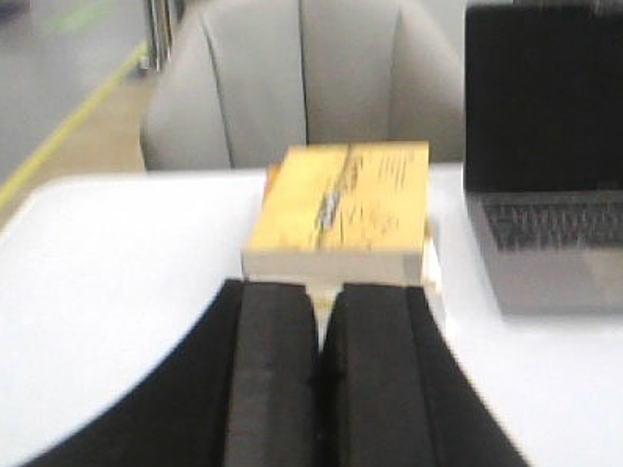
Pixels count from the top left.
Between the spot at pixel [507, 373] and the spot at pixel [110, 238], how far is it? Use centimetres.
Answer:
~41.6 centimeters
What's the as-the-crow-flies distance from the spot at pixel [567, 425] to the spot at pixel [371, 49]? Use centimetres.
Answer:
~71.9 centimeters
Report the point-to-point distance between the spot at pixel [302, 328] and the spot at pixel [590, 210]. Use centimetres.
Answer:
~71.4 centimeters
whats closer to the camera the spot at pixel [567, 425] or the spot at pixel [371, 49]
Answer:
the spot at pixel [567, 425]
